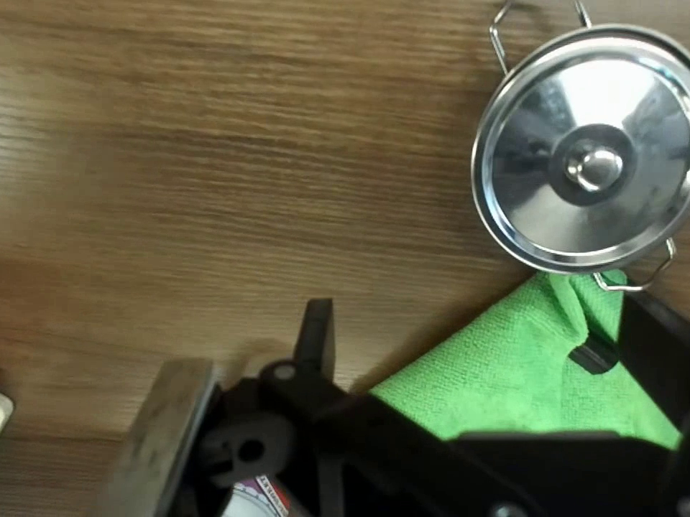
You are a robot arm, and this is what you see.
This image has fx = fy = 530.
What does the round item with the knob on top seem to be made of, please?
It seems to be made of shiny, polished metal.
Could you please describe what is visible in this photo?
A shiny silver pot with its lid on and wire handles sits at the upper right, next to a bright green cloth. Black gripper parts reach in from the bottom, partly covering the cloth and an item with a colourful printed design. A small part of a pale object shows at the left edge.
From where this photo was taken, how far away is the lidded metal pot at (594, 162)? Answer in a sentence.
The range from the camera to the lidded metal pot at (594, 162) is 9 inches.
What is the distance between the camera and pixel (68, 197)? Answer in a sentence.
Seen from the camera, pixel (68, 197) lies at a depth of 11 inches.
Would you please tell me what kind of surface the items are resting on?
They are resting on a brown surface with a wood-grain pattern.
